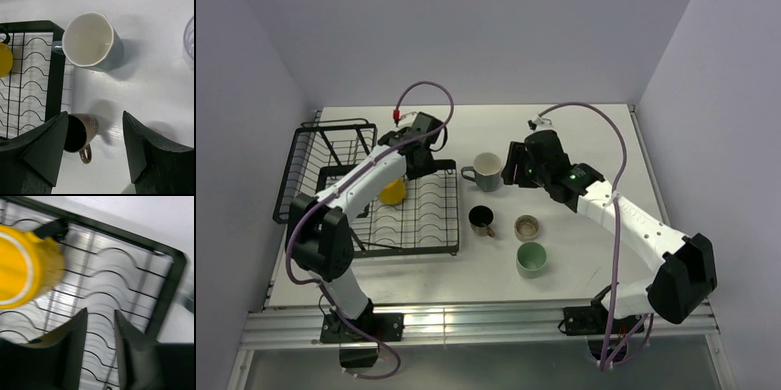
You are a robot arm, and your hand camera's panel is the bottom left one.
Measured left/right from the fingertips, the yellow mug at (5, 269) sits 9.2 cm left.
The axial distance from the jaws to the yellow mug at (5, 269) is 3.2 cm.
